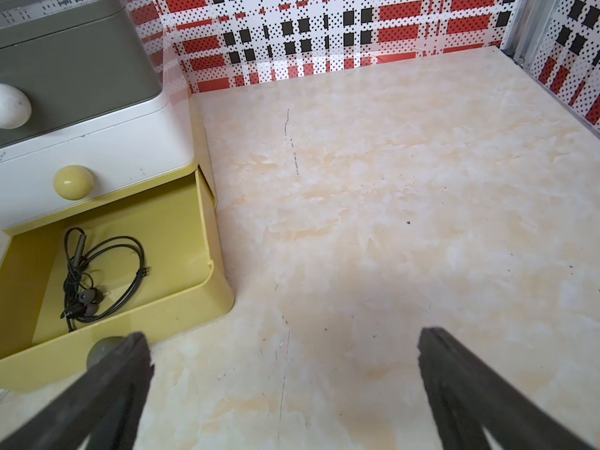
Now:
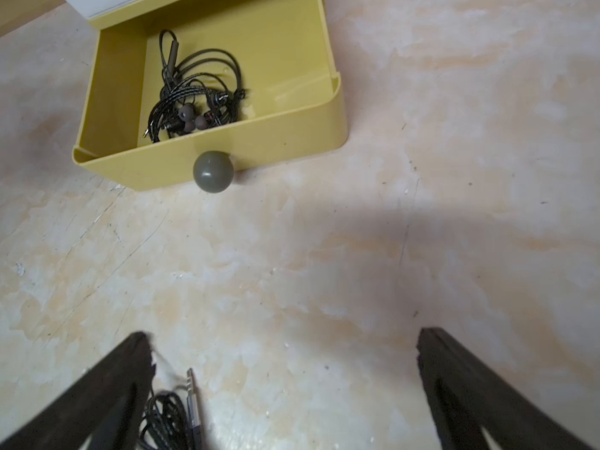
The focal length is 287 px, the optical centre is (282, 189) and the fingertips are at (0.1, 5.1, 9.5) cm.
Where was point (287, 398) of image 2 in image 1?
out of view
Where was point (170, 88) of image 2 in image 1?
[74, 276]
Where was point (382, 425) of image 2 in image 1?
out of view
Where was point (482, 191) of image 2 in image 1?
[334, 334]
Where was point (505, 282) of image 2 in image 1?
[359, 415]
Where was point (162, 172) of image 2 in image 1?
[56, 367]
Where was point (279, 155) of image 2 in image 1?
[175, 329]
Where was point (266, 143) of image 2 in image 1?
[161, 321]
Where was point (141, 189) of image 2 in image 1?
[28, 390]
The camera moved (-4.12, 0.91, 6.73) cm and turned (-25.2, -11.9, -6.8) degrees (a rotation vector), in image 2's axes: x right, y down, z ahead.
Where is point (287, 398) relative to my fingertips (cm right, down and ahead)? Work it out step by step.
In image 1: out of view, so can't triangulate
Estimated depth ≈ 17.7 cm
Right of the camera ≈ 0.3 cm
Down from the camera ≈ 12.0 cm
Offset = (right, down, depth) − fingertips = (0.3, 12.0, 17.7) − (0.1, 5.1, 9.5) = (0.2, 6.9, 8.2) cm
Is that point where the fingertips would close? no
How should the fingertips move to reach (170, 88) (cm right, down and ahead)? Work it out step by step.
In image 1: (74, 276)
Lens distortion: small, but non-square pixels can throw off triangulation
Estimated depth ≈ 27.5 cm
Right of the camera ≈ -10.8 cm
Down from the camera ≈ -9.1 cm
Offset = (right, down, depth) − fingertips = (-10.8, -9.1, 27.5) − (0.1, 5.1, 9.5) = (-10.9, -14.2, 18.0) cm
Is that point where the fingertips would close? no
